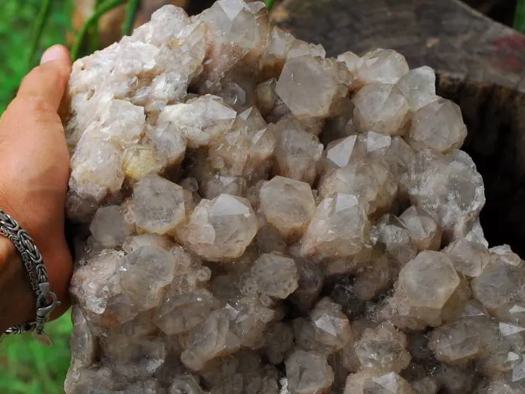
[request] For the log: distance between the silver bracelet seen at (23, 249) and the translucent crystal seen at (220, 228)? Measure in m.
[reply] roughly 0.091 meters
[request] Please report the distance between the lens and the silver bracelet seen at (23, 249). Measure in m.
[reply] roughly 0.488 meters
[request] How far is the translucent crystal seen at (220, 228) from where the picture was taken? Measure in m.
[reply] roughly 0.472 meters
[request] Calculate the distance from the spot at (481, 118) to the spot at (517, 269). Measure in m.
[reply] roughly 0.141 meters
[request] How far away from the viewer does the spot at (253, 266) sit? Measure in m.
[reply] roughly 0.489 meters
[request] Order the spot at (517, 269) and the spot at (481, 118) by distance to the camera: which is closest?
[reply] the spot at (517, 269)
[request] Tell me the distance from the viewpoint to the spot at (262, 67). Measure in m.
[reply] roughly 0.542 meters
